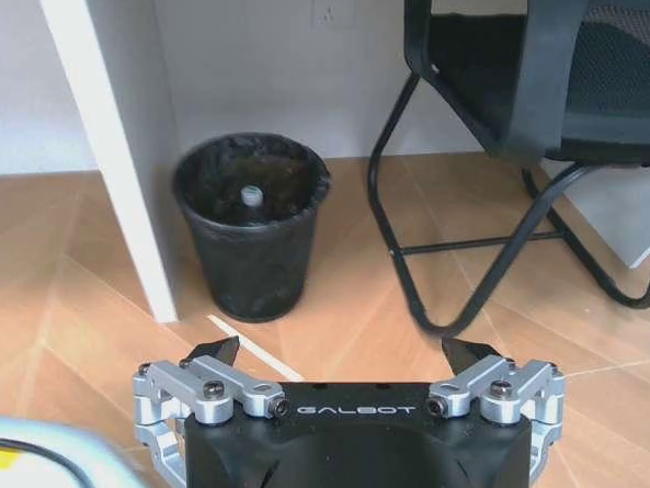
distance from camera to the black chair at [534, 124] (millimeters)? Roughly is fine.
roughly 497mm

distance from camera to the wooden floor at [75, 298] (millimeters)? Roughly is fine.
roughly 829mm

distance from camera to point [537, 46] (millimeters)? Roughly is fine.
roughly 448mm

